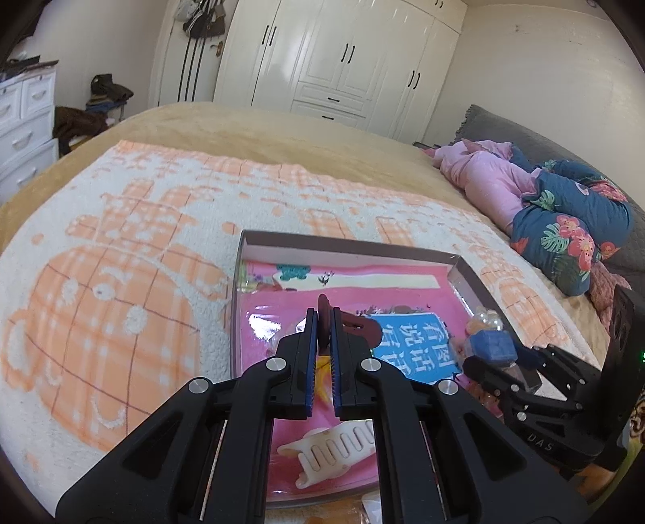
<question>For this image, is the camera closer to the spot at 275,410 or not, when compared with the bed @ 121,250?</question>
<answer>Yes.</answer>
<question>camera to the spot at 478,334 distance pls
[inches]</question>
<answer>6.3 in.</answer>
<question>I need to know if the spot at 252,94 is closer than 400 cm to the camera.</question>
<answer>Yes.</answer>
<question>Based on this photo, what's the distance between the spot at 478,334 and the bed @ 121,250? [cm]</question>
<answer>34.1 cm.</answer>
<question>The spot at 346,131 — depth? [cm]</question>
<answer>119.7 cm.</answer>
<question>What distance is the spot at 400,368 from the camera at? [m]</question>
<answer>0.197 m.</answer>
